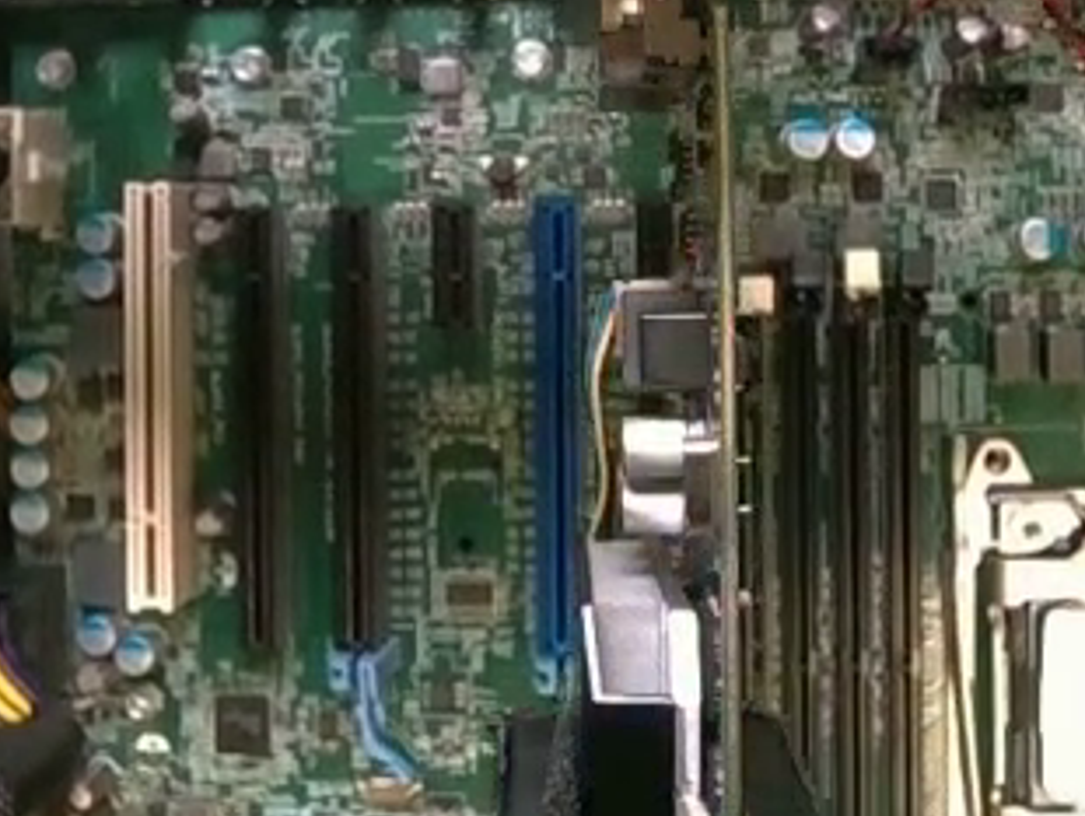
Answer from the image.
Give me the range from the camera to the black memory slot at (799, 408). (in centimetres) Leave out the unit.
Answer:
27.7
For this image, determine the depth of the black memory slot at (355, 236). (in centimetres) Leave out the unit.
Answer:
27.9
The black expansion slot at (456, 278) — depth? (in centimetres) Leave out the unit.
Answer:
27.7
